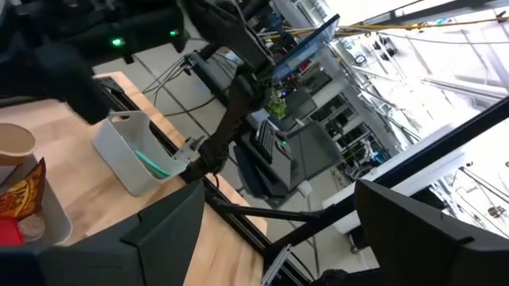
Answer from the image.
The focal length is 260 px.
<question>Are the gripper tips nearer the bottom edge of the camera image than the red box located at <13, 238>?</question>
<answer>no</answer>
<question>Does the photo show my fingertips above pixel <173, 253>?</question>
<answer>yes</answer>
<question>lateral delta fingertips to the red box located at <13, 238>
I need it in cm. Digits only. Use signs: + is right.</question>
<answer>-30.1</answer>
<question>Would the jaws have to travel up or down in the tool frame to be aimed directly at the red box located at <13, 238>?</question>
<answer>down</answer>
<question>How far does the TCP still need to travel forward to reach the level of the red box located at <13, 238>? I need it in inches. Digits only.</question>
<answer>5.9</answer>
